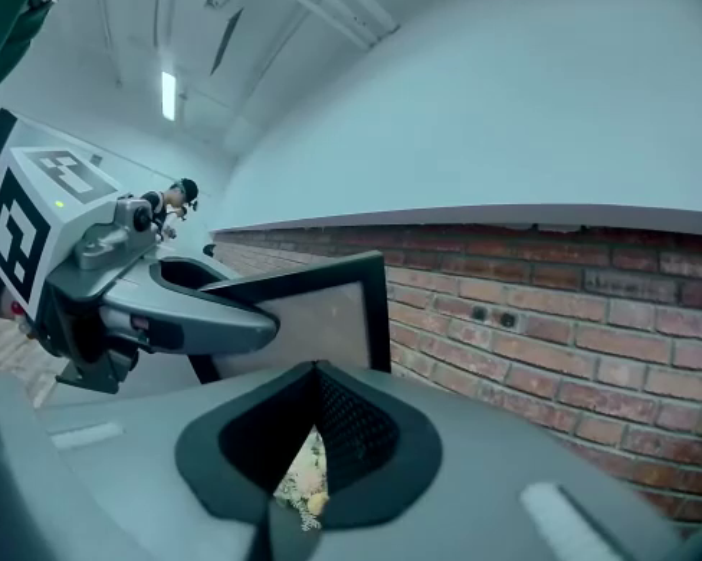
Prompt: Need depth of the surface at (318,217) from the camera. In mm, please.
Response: 917 mm

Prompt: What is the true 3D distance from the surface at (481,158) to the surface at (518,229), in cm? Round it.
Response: 20 cm

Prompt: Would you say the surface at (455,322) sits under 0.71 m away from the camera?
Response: yep

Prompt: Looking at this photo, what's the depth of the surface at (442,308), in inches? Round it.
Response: 24 in

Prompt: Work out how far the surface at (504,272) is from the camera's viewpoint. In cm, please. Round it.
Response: 50 cm

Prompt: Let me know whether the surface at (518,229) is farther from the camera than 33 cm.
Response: yep

